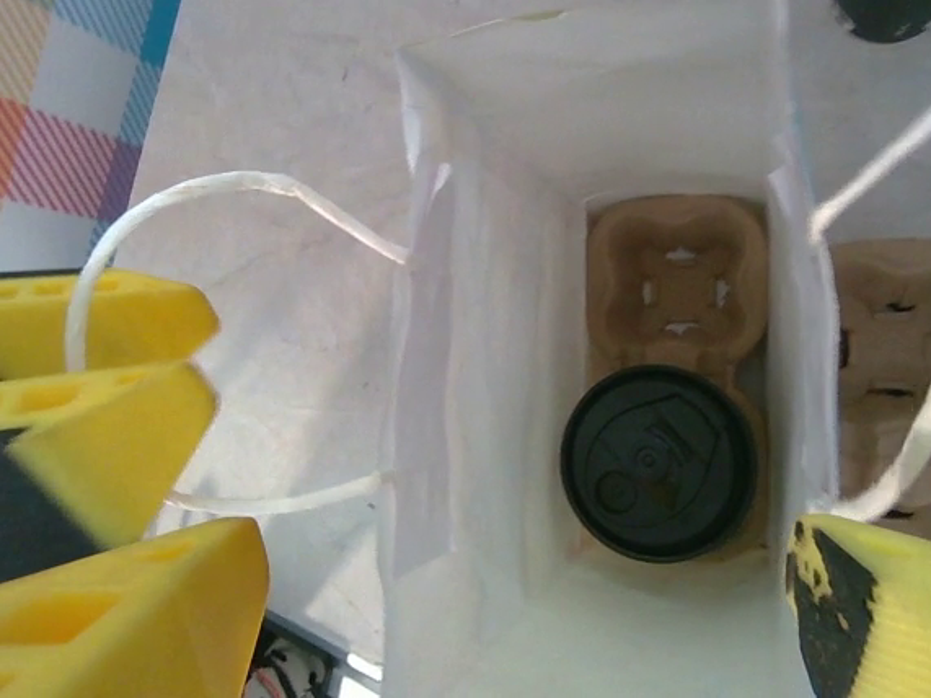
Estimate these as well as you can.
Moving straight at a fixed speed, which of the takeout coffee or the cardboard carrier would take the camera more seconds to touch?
The cardboard carrier.
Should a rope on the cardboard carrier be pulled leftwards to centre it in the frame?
Yes.
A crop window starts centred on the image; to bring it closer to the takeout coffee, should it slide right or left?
Right.
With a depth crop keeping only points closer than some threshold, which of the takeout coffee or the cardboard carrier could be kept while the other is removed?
The takeout coffee.
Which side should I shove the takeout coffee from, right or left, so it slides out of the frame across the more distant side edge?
Right.
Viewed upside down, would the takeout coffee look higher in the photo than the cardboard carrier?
Yes.
